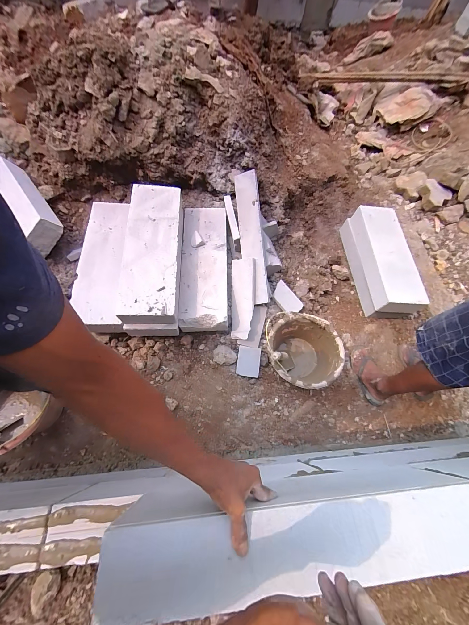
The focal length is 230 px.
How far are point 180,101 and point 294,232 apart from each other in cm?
73.5

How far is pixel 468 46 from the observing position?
1.516 metres

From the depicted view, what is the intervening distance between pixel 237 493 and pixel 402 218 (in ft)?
5.650

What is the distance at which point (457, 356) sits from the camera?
0.626m

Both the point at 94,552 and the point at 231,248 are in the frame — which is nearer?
the point at 94,552

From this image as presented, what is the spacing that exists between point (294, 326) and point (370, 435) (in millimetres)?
523

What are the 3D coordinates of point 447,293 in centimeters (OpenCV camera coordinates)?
(112.8, -9.8, 121.6)

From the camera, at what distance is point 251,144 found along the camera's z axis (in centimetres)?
102.9

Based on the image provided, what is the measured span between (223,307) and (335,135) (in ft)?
5.159

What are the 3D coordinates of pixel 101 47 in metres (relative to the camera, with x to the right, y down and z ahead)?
(-0.465, -0.923, 0.836)

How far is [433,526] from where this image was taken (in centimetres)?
33.9

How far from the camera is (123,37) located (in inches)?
35.17

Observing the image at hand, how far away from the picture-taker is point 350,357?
1038 millimetres

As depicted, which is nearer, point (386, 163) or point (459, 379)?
point (459, 379)

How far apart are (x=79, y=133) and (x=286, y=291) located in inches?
41.53

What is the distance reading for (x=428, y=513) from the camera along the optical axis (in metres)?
0.346

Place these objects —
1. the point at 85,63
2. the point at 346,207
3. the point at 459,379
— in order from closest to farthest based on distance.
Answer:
1. the point at 459,379
2. the point at 85,63
3. the point at 346,207

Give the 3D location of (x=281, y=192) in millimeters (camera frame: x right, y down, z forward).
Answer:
(230, -587, 1153)

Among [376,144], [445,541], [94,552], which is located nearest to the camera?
[445,541]

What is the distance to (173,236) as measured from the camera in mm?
927

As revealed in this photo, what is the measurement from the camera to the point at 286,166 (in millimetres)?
1248

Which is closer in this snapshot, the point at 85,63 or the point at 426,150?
the point at 85,63

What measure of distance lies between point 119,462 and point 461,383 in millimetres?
1128
